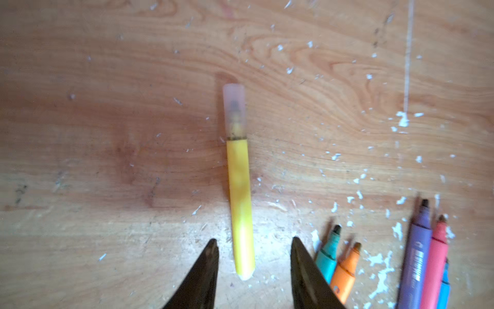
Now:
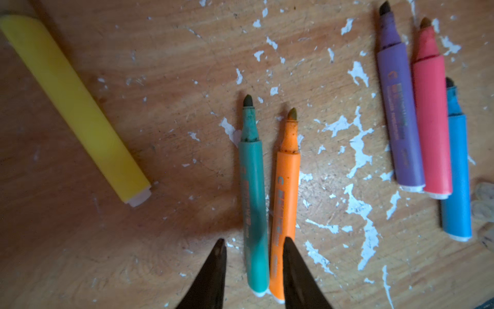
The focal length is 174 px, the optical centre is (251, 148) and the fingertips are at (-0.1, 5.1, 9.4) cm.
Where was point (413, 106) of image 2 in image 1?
[425, 270]
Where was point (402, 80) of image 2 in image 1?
[423, 251]
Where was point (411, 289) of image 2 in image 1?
out of view
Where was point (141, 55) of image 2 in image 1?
[288, 174]
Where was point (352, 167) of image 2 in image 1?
[373, 291]
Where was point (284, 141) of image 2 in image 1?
[346, 261]
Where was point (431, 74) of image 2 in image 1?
[439, 252]
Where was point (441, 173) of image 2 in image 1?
out of view
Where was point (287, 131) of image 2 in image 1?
[351, 256]
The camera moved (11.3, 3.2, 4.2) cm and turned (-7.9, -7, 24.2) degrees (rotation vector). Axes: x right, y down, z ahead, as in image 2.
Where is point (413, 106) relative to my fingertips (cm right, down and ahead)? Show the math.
Match in image 1: (425, 270)
Lens distortion: small
Corrected for the turn = (425, 270) rotated by (7.9, 7, -24.2) degrees = (496, 162)
Disparity in x = 496 - 413 = 83 px
Pixels from centre = 496 - 251 = 245 px
Depth = (focal length * move right - pixels from centre * move ahead) / disparity = (174 * 11.3 - 245 * 4.2) / 83 = (1966.2 - 1029) / 83 = 937.2 / 83 = 11.3 cm
Right of the camera ≈ 10.6 cm
Down from the camera ≈ -2.5 cm
From the fingertips = (right, down, depth) - fingertips = (10.6, -2.5, 11.3) - (-0.1, 5.1, 9.4) = (10.7, -7.6, 1.9) cm
Between the fingers? no
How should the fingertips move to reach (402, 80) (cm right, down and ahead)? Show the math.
Match in image 1: (423, 251)
Lens distortion: small
Corrected for the turn = (423, 251) rotated by (7.9, 7, -24.2) degrees = (488, 144)
Disparity in x = 488 - 402 = 86 px
Pixels from centre = 488 - 251 = 237 px
Depth = (focal length * move right - pixels from centre * move ahead) / disparity = (174 * 11.3 - 237 * 4.2) / 86 = (1966.2 - 995.4) / 86 = 970.8 / 86 = 11.3 cm
Right of the camera ≈ 9.8 cm
Down from the camera ≈ -4.1 cm
From the fingertips = (right, down, depth) - fingertips = (9.8, -4.1, 11.3) - (-0.1, 5.1, 9.4) = (9.9, -9.2, 1.9) cm
Between the fingers? no
